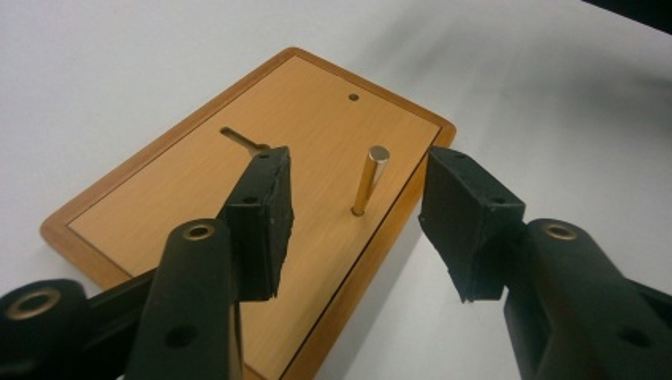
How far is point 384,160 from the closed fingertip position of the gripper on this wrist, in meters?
0.02

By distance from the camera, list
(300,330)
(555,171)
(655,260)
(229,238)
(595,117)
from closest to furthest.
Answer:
(229,238) < (300,330) < (655,260) < (555,171) < (595,117)

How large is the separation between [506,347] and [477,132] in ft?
0.46

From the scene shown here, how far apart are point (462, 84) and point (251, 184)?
0.23 metres

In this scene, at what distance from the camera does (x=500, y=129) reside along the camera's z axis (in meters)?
0.24

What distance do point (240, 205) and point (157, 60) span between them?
8.24 inches

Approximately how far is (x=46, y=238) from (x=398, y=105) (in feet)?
0.60

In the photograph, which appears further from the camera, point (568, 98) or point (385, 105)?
point (568, 98)

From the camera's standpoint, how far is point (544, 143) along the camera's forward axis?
23.6 cm

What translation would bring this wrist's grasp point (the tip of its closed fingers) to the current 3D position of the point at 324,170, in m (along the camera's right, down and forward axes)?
(-0.011, -0.005, 0.064)

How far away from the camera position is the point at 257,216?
7.7 cm

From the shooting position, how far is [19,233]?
0.507ft

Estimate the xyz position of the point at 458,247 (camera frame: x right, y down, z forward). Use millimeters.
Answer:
(31, 15, 88)

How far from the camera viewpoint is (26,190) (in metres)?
0.17

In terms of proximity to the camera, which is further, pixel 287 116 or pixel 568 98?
pixel 568 98

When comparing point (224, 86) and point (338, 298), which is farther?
point (224, 86)

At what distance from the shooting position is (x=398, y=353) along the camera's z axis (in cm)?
14.6

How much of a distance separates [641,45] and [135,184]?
44.6 cm

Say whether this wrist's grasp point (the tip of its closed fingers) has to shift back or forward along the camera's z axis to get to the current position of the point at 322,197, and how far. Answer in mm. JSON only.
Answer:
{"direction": "forward", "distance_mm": 55}

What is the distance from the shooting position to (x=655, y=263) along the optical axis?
18.9 centimetres

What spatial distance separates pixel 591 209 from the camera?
206 mm

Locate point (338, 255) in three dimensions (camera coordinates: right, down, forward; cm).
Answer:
(0.1, 2.8, 14.6)

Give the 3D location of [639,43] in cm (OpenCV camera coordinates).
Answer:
(29.4, -14.3, 33.2)

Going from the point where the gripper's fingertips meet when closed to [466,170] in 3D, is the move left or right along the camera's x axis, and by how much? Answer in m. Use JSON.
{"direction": "right", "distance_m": 0.030}

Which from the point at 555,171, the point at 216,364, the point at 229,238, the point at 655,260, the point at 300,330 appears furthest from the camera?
the point at 555,171

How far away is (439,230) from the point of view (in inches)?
3.86

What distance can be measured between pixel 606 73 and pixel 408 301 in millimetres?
284
